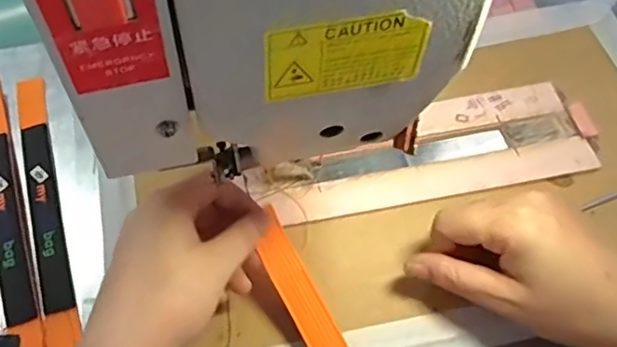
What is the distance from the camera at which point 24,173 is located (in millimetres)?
385

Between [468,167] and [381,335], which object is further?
[468,167]

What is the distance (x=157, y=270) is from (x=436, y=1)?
0.583 ft

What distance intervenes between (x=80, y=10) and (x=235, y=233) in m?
0.173

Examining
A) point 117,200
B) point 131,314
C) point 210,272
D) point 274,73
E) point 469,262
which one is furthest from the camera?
point 117,200

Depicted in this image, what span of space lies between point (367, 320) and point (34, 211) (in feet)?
0.730

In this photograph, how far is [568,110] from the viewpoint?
43.5 cm

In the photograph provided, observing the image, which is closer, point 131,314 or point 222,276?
point 131,314

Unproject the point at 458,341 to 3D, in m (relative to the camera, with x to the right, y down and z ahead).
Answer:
(0.083, 0.094, 0.358)

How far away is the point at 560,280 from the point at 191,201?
18.9cm

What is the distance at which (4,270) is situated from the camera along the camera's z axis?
0.353m

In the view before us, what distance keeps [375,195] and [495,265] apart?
3.48 inches

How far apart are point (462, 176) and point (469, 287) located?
0.092 metres

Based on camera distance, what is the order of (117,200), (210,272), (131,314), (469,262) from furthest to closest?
(117,200) > (469,262) > (210,272) > (131,314)

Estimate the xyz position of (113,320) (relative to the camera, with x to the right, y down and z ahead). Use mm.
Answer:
(-91, 67, 269)

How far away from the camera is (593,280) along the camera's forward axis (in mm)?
311

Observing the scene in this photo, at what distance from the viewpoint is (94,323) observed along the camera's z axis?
27.2 centimetres

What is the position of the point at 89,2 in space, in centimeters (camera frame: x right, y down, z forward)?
(-6.6, -5.1, 16.7)

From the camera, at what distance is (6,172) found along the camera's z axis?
1.255 ft

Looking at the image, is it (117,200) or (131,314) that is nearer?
(131,314)

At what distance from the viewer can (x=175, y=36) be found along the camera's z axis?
0.191 metres

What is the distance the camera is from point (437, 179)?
404 millimetres

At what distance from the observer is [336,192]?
1.292 ft
